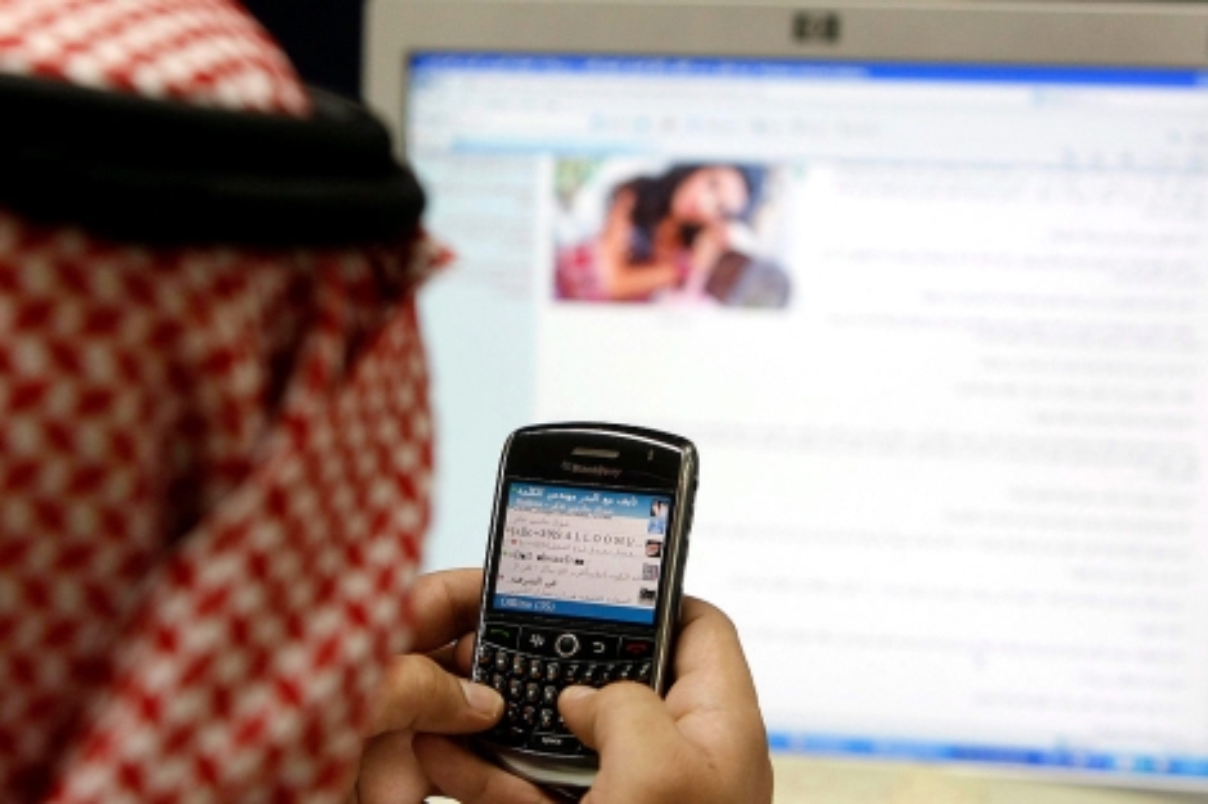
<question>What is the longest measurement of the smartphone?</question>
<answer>around 11 cm</answer>
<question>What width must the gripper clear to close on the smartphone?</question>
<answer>around 6 cm</answer>
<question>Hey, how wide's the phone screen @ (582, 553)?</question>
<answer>around 5 cm</answer>
